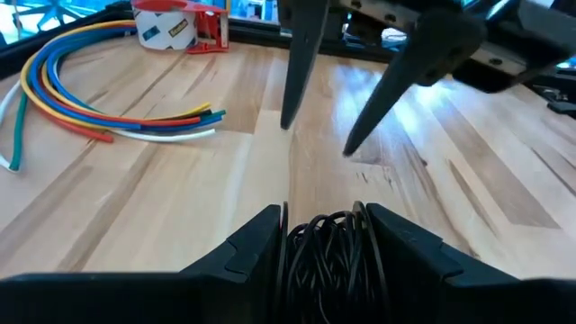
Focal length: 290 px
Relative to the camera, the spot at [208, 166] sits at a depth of 0.24 m.
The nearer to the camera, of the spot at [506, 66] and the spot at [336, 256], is the spot at [336, 256].
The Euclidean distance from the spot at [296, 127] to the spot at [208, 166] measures 0.11 m.
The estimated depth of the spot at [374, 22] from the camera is 0.17 m.
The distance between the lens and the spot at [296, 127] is 0.31 m.
